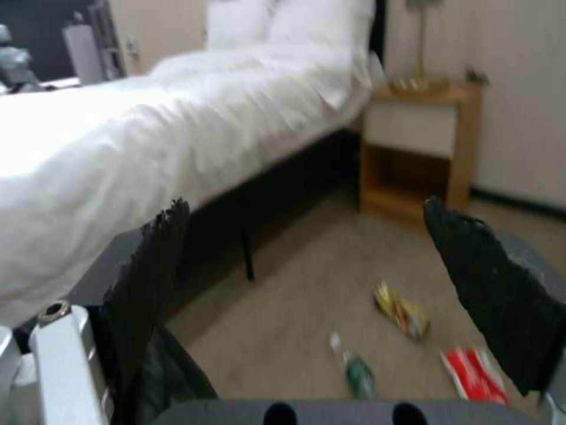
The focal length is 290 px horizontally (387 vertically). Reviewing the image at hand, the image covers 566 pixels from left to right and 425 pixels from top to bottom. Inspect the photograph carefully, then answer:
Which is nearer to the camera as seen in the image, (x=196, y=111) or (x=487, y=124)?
(x=196, y=111)

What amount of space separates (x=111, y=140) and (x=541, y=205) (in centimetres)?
157.1

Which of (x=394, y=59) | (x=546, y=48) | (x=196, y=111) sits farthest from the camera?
(x=394, y=59)

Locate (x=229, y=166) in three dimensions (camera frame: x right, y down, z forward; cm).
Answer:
(-16.0, -10.4, 83.8)

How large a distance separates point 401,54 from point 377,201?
60.4 centimetres

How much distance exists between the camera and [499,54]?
117.1 cm

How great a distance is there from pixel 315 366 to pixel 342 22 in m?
1.15

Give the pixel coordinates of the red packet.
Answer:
(474,372)

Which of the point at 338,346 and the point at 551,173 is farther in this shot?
the point at 551,173

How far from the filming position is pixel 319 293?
102.0 centimetres

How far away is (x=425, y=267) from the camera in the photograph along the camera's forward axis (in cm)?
105.4

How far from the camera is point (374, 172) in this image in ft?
4.54

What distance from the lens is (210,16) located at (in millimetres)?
2079

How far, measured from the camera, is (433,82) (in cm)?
111.3

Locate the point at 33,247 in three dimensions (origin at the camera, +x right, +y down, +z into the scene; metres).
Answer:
(-0.482, 0.049, 0.544)

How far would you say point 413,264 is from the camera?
3.540 ft

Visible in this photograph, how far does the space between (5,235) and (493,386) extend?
1.05 meters

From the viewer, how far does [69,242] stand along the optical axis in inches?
23.01
